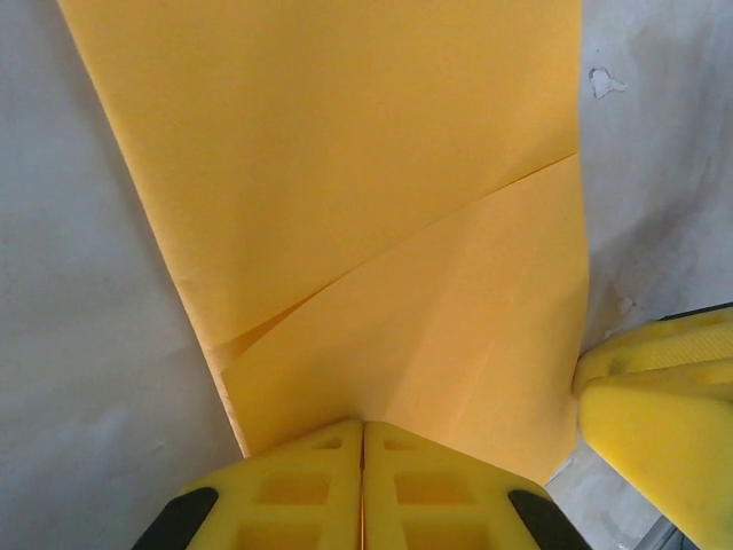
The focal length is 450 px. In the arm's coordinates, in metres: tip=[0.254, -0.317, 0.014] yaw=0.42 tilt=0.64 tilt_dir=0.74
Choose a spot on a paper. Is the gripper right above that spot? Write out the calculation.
Paper: pixel (345, 172)
Going straight down, the gripper lands at: (362, 443)
Error right in the picture ≈ -0.006 m
Error up in the picture ≈ 0.055 m
Picture right, in the arm's axes = (cos(yaw), sin(yaw)) = (cos(0.42), sin(0.42)) = (0.913, 0.408)
Picture up, in the arm's axes = (-sin(yaw), cos(yaw)) = (-0.408, 0.913)
Move = error right * picture right + error up * picture up = -0.006 * (0.913, 0.408) + 0.055 * (-0.408, 0.913) = (-0.028, 0.048) m
New position = tip + move = (0.254, -0.317) + (-0.028, 0.048) = (0.226, -0.269) m
Length of the move = sqrt((-0.028)^2 + 0.048^2) = 0.056 m
Lined up (within 0.02 m)? 0.056 >= 0.02, so no
